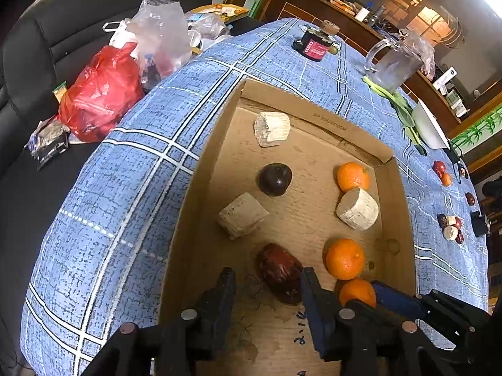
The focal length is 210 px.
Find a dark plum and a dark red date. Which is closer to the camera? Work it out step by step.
Dark plum: pixel (275, 178), depth ≈ 15.8 cm
Dark red date: pixel (279, 276), depth ≈ 13.2 cm
Compare the depths: 13.2 < 15.8
Answer: dark red date
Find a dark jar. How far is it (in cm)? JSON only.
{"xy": [316, 44], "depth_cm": 29.1}
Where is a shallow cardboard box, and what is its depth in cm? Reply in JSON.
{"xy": [397, 206], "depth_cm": 21.3}
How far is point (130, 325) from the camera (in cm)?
6.4
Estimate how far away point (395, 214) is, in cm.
21.4
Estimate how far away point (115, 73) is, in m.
0.330
